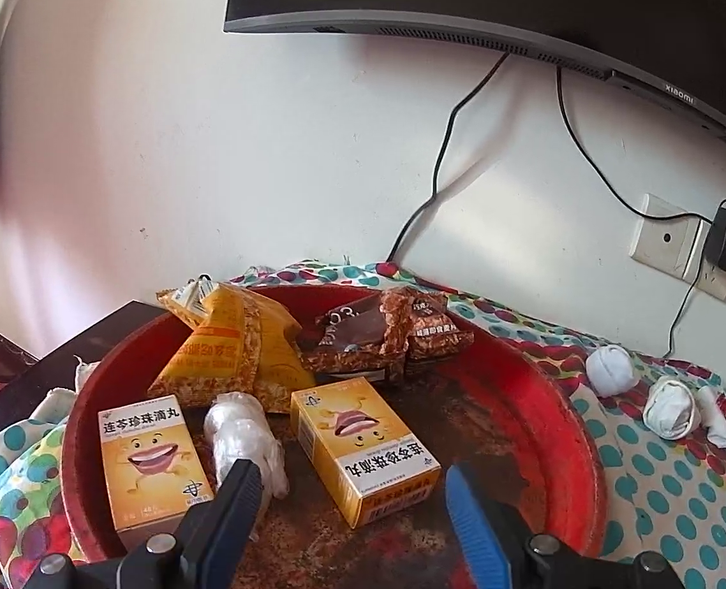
Of the spot at pixel (429, 381) and the spot at pixel (196, 84), the more distant from the viewpoint is the spot at pixel (196, 84).
Of the spot at pixel (652, 489) and the spot at pixel (612, 282), the more distant from the viewpoint is the spot at pixel (612, 282).
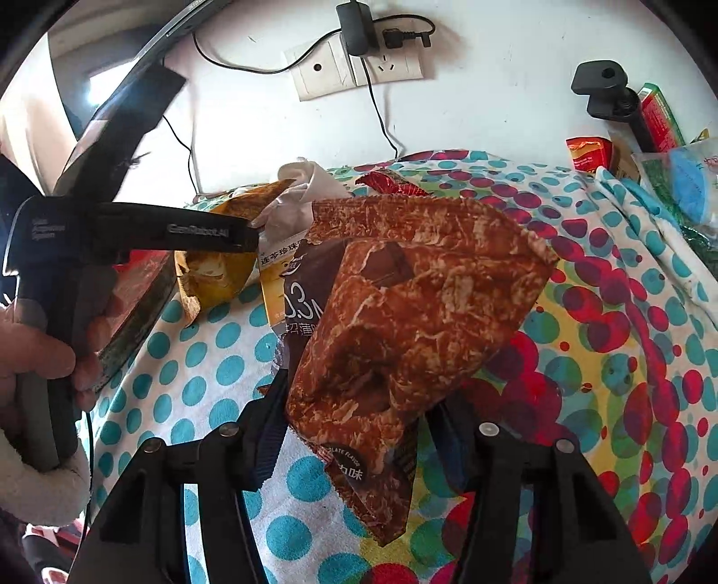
Of the spot at pixel (492, 335) and the spot at pixel (373, 142), the more distant from the viewpoint is the spot at pixel (373, 142).
Of the spot at pixel (415, 183) and the spot at pixel (193, 238), the more distant from the viewpoint is the spot at pixel (415, 183).
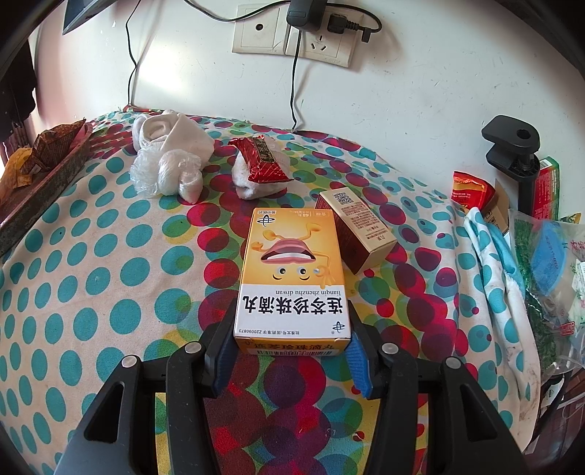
Of the spot at pixel (367, 315) and the spot at pixel (303, 83), the more distant from the viewpoint is the spot at pixel (303, 83).
Of the spot at pixel (275, 324) and the spot at pixel (171, 104), the more distant from the viewpoint is the spot at pixel (171, 104).
